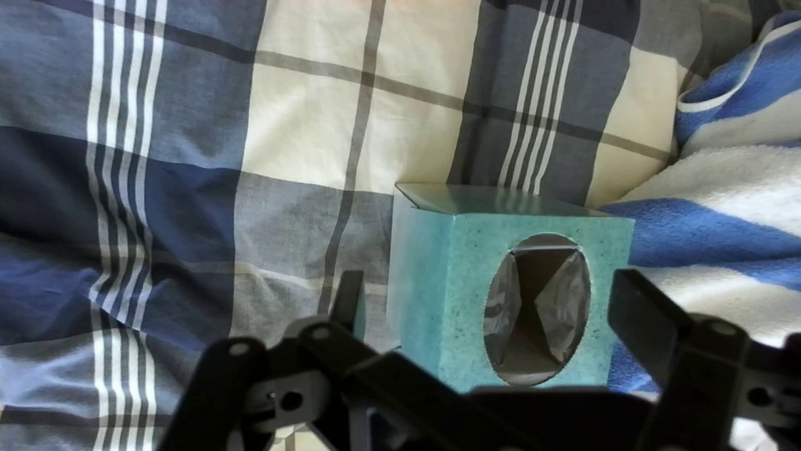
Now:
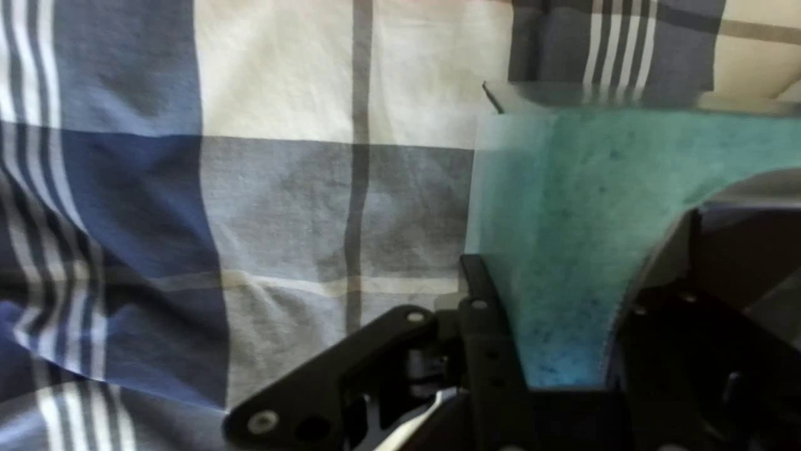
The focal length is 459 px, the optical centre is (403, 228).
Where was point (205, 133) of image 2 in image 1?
[243, 169]
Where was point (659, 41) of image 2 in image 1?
[556, 145]
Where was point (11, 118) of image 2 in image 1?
[113, 144]
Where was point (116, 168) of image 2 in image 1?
[177, 185]
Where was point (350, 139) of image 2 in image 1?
[342, 187]
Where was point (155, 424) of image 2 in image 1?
[171, 365]
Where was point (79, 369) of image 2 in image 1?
[124, 320]
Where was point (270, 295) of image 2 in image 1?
[267, 283]
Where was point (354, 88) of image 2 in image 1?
[350, 154]
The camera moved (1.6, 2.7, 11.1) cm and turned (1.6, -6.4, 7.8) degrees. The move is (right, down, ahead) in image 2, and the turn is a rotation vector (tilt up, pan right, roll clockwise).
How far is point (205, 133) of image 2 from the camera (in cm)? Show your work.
Match in image 1: (243, 169)
Lens distortion: small
Without the rotation = (243, 169) rotated by (-1.6, 6.4, -7.8) degrees = (293, 202)
Parallax in x = 293 - 205 = 88 px
Pixels from centre = 293 - 403 = -110 px
Depth = (focal length * move right - pixels from centre * move ahead) / parallax = (459 * 1.6 - (-110) * 11.1) / 88 = (734.4 - (-1221)) / 88 = 1955.4 / 88 = 22.2 cm
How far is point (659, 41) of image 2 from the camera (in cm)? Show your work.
Match in image 1: (556, 145)
Lens distortion: small
Without the rotation = (556, 145) rotated by (-1.6, 6.4, -7.8) degrees = (602, 131)
Parallax in y = 131 - 41 = 90 px
Pixels from centre = 131 - 228 = -97 px
Depth = (focal length * move down - pixels from centre * move ahead) / parallax = (459 * 2.7 - (-97) * 11.1) / 90 = (1239.3 - (-1076.7)) / 90 = 2316 / 90 = 25.7 cm
